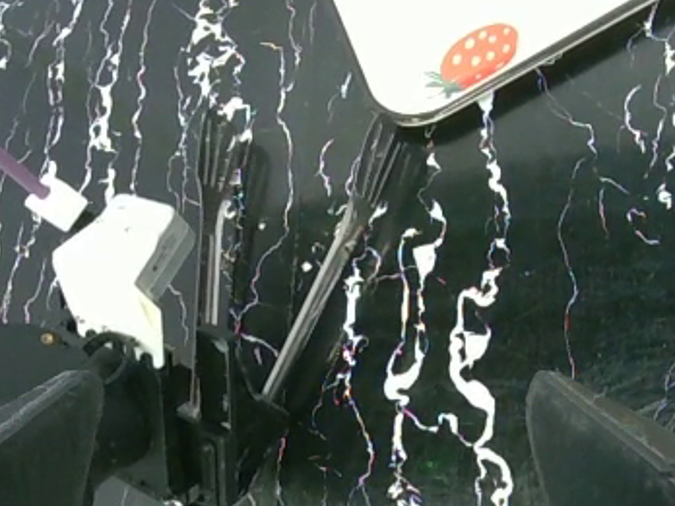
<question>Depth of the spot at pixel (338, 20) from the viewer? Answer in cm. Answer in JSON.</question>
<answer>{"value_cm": 52.3}</answer>
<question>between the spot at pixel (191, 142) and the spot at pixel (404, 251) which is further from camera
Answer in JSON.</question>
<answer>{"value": "spot at pixel (191, 142)"}</answer>
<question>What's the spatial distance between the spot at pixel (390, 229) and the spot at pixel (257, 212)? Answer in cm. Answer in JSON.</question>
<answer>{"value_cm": 10.2}</answer>
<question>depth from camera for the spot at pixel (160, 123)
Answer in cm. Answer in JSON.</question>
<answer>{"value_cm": 59.2}</answer>
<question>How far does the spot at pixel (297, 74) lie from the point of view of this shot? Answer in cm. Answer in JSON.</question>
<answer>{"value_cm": 54.3}</answer>
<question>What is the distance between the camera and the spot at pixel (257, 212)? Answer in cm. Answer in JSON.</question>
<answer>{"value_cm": 52.1}</answer>
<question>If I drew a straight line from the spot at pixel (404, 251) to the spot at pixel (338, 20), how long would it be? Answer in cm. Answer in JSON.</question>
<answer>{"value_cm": 17.3}</answer>
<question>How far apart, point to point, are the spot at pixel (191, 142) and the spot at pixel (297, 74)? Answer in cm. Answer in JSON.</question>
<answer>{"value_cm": 9.6}</answer>
